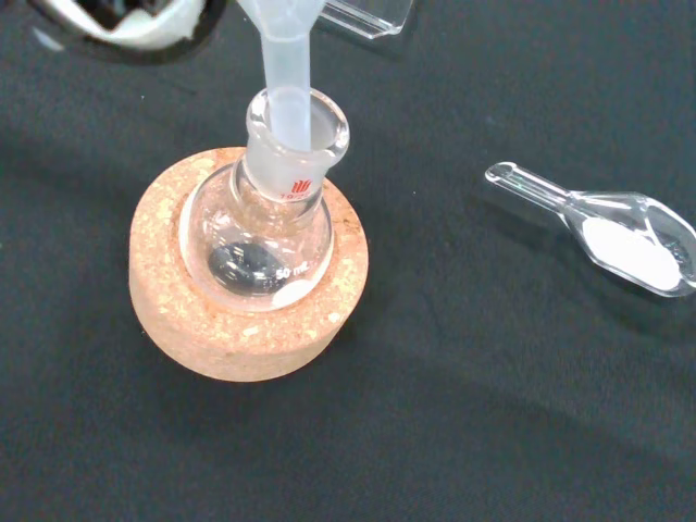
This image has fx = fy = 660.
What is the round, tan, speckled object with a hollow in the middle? A cork ring stand
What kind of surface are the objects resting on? They are resting on a dark, matte surface that looks like black cloth.
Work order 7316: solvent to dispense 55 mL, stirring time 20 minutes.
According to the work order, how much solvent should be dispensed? 55 mL
what depth is the flask at column 263, row 223 at
Tell me briefly. The flask at column 263, row 223 sits about 19.1 centimeters away.
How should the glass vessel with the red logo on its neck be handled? Gently, keeping it upright
